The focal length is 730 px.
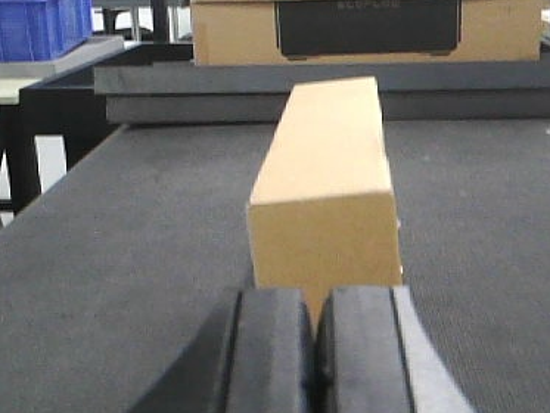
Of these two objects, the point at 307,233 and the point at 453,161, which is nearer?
the point at 307,233

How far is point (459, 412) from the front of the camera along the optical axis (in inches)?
3.40

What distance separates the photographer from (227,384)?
9.0cm

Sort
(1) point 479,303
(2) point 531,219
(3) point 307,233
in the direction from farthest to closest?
(2) point 531,219
(1) point 479,303
(3) point 307,233

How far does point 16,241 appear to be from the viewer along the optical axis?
0.634 meters

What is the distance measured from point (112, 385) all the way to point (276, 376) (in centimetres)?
35.2

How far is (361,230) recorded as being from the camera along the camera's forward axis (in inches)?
10.27

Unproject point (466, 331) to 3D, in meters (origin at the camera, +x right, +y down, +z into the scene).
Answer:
(0.118, 0.076, 0.455)

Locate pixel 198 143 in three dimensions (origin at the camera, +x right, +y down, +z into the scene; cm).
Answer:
(-9.2, -7.5, 88.0)

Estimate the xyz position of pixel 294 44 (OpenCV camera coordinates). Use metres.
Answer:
(0.026, -0.210, 0.935)

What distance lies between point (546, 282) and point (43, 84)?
3.609 feet

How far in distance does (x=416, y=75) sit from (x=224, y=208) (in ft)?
1.221

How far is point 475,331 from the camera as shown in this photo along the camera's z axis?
1.492ft

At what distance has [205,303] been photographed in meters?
0.503

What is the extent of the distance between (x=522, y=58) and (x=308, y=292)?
770mm

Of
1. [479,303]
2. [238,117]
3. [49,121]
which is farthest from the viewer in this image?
[49,121]

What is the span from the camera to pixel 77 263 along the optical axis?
0.579 metres

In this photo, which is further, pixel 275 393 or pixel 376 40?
pixel 376 40

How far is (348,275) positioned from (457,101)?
706 mm

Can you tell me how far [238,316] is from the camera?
10.4 cm

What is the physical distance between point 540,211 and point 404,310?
1.846 feet

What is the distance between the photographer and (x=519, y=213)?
0.626 meters

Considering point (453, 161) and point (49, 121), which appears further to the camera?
point (49, 121)
